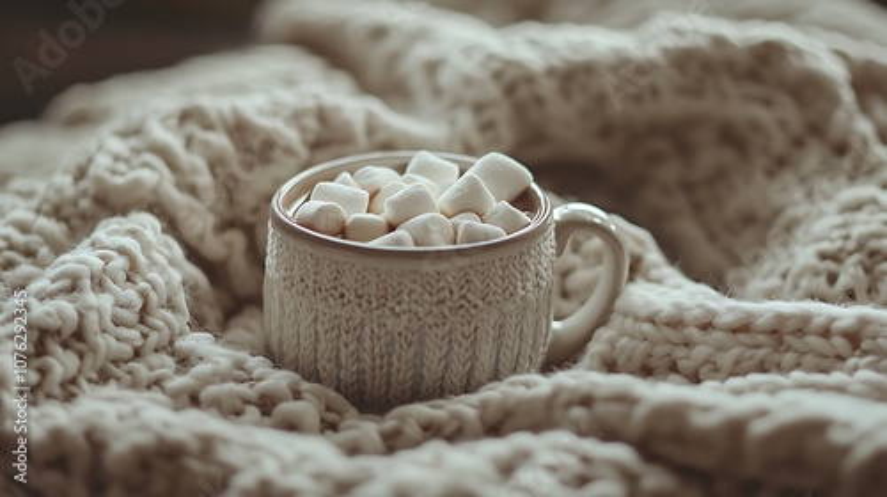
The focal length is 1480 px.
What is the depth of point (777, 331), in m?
0.49
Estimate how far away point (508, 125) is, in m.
0.62
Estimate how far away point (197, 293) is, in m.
0.55
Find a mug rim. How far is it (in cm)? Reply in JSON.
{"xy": [396, 252], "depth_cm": 46.7}
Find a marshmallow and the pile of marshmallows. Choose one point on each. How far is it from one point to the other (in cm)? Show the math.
Marshmallow: at (502, 174), depth: about 51.3 cm
Pile of marshmallows: at (421, 203), depth: about 49.1 cm
Offset in the image plane: about 3.0 cm
Depth offset = 51.3 - 49.1 = 2.2 cm
Distance = sqrt(offset in the image plane^2 + depth offset^2) = sqrt(3.0^2 + 2.2^2) = 3.7 cm
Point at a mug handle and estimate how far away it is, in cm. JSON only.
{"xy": [604, 290], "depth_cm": 53.6}
